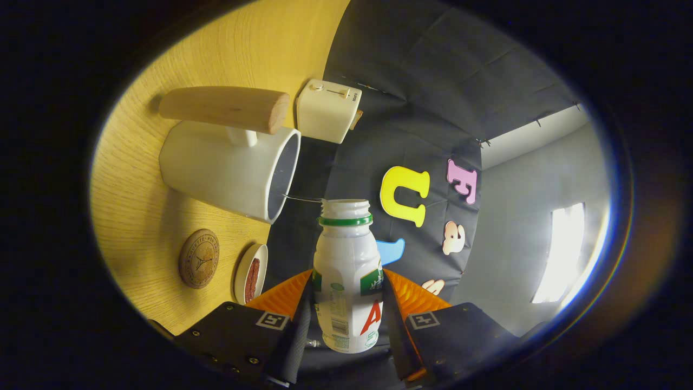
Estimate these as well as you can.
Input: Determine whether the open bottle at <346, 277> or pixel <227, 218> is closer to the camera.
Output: The open bottle at <346, 277>.
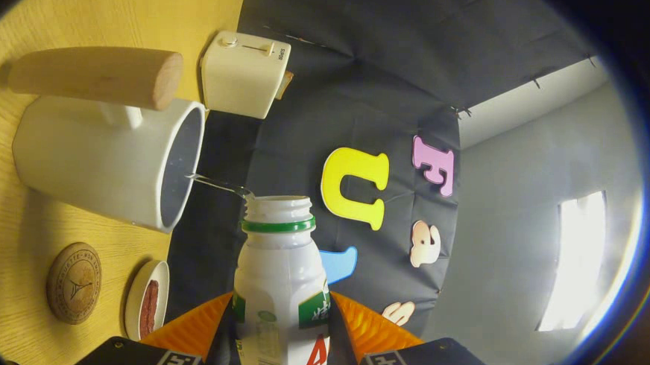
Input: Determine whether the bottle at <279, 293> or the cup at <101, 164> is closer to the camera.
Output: The cup.
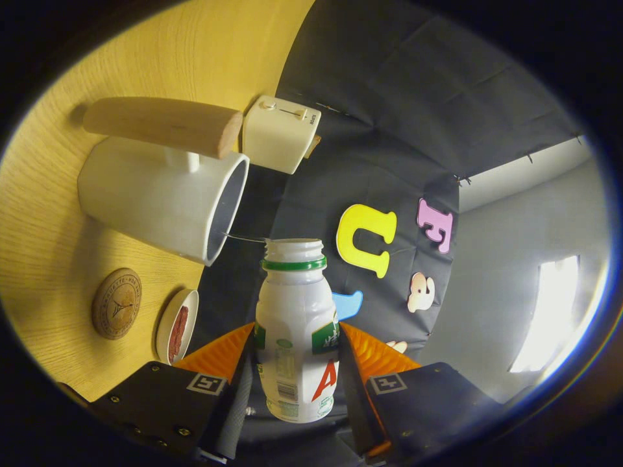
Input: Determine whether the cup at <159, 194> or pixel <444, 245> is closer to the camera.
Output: The cup at <159, 194>.
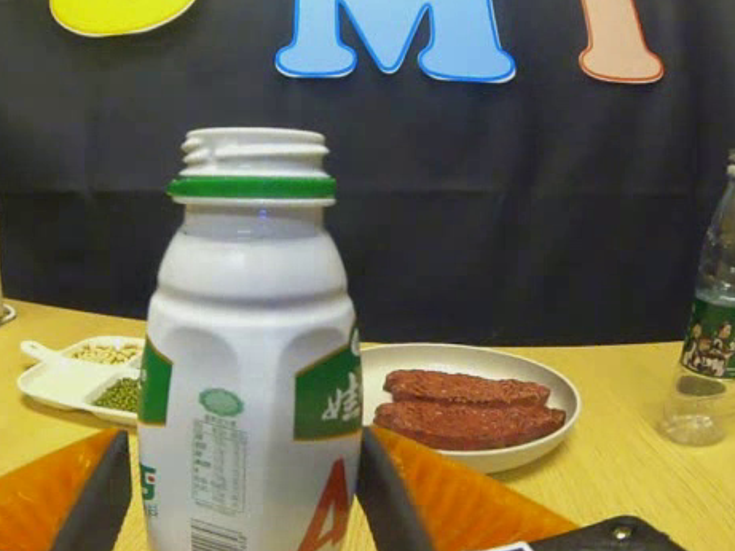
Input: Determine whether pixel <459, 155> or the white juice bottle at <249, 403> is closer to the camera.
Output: The white juice bottle at <249, 403>.
